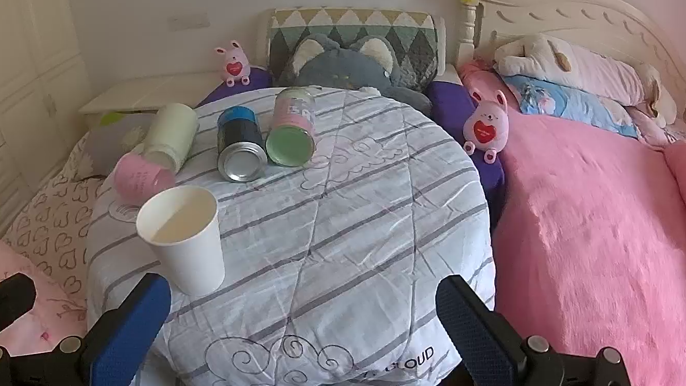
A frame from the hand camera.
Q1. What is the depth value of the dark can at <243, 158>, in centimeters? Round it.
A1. roughly 40cm

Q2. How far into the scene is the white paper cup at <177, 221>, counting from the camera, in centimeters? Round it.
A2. roughly 28cm

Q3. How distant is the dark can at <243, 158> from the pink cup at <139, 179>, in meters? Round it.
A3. roughly 0.13m

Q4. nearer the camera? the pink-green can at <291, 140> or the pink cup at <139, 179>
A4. the pink cup

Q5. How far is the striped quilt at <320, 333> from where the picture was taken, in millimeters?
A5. roughly 246mm

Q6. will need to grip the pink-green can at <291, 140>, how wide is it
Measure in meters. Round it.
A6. roughly 0.06m

